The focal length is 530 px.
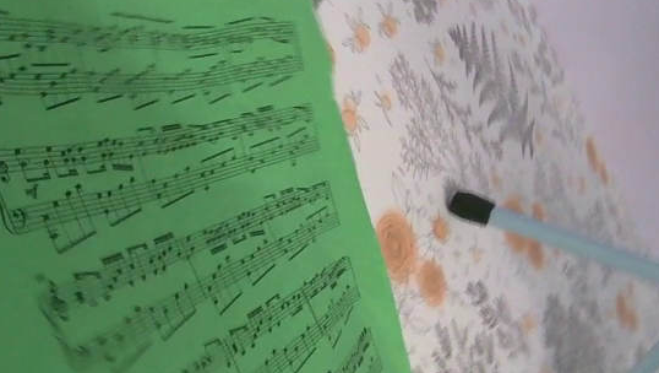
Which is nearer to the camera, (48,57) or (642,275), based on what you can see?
(48,57)

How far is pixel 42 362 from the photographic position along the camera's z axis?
154mm

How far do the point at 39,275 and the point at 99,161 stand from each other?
0.147 feet

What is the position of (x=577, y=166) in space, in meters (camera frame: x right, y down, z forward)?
(0.266, -0.021, 0.597)

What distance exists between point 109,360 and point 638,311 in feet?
2.271

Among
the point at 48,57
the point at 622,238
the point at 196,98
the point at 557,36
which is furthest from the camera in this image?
the point at 622,238

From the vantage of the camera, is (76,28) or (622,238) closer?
(76,28)

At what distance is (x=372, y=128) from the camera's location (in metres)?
0.315

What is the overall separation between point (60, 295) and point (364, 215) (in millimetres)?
169

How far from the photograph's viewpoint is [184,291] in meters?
0.197

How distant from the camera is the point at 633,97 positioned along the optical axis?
61.8 centimetres

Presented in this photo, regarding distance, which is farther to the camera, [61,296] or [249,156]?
[249,156]

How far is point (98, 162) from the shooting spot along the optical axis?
0.595 ft

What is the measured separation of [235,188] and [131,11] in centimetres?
8.1

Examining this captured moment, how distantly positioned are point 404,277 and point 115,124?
18.8cm

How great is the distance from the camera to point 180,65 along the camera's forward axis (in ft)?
0.714

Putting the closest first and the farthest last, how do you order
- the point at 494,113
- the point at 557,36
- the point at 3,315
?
the point at 3,315 < the point at 494,113 < the point at 557,36

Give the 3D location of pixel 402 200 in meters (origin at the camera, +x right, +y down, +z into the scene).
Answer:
(0.043, 0.009, 0.325)

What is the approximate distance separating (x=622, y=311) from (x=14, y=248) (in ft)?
2.143

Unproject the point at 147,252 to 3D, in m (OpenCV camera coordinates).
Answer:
(-0.067, 0.024, 0.189)

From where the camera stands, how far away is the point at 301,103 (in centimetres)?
27.1

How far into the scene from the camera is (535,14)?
587 mm

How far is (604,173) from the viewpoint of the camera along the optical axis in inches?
26.55
